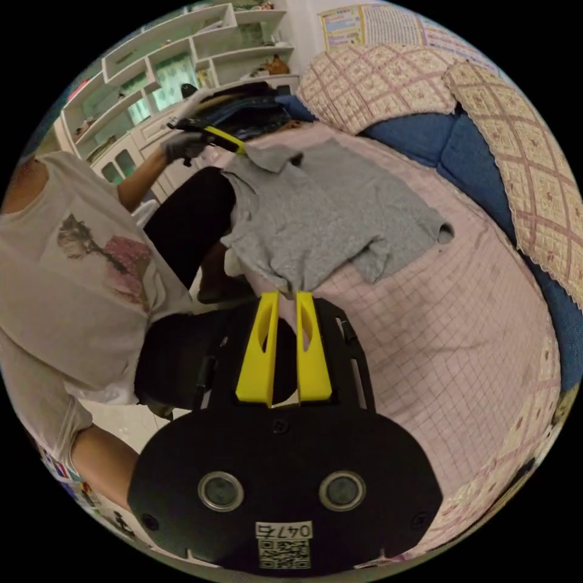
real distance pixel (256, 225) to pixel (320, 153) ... 46.6 cm
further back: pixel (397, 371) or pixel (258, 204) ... Pixel (258, 204)
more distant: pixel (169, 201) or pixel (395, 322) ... Pixel (169, 201)
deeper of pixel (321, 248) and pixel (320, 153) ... Pixel (320, 153)
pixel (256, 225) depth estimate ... 41.1 cm
